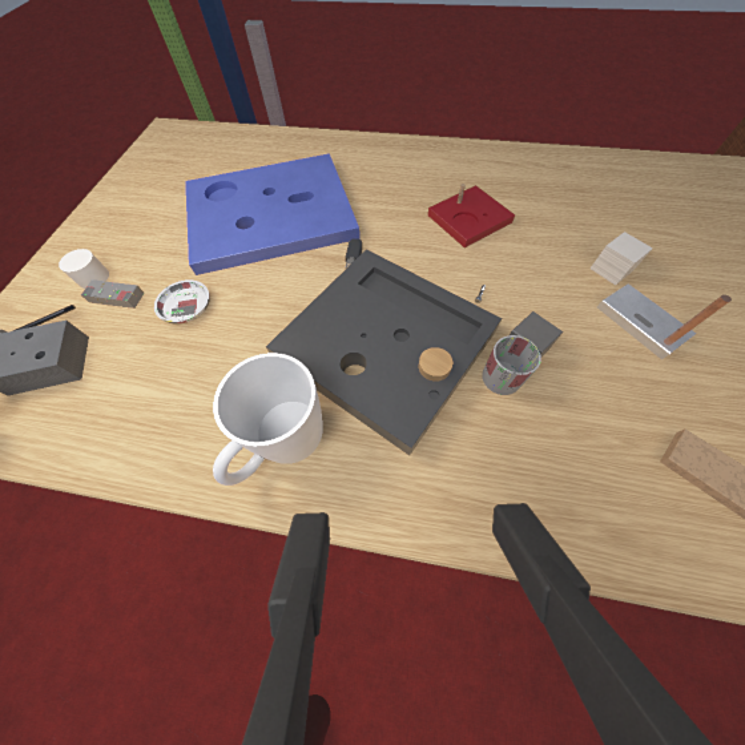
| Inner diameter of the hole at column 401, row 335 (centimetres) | 1.7 |
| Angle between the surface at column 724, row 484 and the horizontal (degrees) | 1 |
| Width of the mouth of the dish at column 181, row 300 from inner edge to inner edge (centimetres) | 5.7 |
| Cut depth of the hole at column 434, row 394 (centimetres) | 0.3 |
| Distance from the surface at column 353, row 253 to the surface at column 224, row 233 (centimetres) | 17.0 |
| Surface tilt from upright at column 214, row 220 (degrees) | 90 |
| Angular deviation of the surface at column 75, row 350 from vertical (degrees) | 0 |
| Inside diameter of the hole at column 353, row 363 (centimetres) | 2.6 |
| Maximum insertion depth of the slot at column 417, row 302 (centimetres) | 0.9 |
